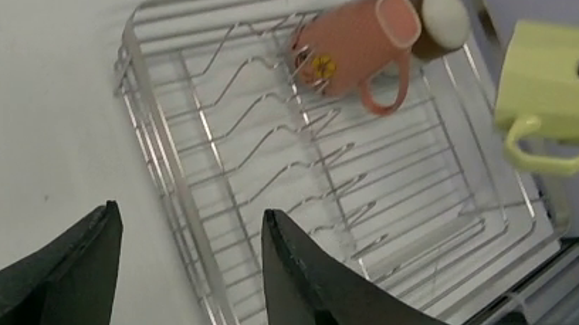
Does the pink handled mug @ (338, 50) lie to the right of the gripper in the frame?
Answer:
yes
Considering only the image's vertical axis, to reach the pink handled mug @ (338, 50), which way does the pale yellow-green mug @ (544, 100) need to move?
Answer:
up
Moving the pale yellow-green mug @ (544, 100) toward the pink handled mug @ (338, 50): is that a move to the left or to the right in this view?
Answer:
left
